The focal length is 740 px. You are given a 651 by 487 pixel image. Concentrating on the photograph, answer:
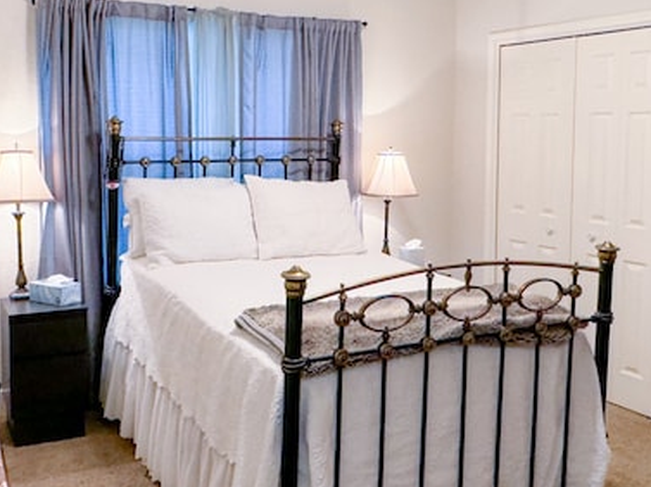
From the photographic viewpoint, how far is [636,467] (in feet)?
10.9

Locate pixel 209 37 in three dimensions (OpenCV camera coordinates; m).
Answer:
(-0.64, -1.14, 3.97)

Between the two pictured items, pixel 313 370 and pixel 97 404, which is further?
pixel 97 404

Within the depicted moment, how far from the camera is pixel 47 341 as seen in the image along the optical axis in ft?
10.9

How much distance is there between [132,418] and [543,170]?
269cm

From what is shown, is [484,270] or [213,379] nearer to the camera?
[213,379]

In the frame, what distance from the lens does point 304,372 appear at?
84.5 inches

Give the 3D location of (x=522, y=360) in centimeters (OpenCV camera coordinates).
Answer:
(67, 39, 258)

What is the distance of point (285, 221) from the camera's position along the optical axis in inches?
148

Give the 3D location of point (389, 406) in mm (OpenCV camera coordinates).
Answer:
(196, 501, 2338)

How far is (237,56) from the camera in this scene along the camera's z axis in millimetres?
4054

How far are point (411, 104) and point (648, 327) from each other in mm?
1943

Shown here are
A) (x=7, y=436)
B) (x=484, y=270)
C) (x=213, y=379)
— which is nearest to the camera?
(x=213, y=379)

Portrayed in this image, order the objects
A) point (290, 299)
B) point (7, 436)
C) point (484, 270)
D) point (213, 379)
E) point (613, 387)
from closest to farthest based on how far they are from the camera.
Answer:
point (290, 299) → point (213, 379) → point (7, 436) → point (613, 387) → point (484, 270)

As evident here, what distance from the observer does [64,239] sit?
3678mm

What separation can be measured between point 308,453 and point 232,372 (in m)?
0.37

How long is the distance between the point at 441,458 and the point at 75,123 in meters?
2.39

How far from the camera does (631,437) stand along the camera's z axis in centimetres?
365

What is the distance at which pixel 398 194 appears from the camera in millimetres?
4356

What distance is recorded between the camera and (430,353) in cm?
239

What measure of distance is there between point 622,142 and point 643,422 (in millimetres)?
1425

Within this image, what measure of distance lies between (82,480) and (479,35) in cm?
347

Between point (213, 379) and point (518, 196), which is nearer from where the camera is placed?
point (213, 379)
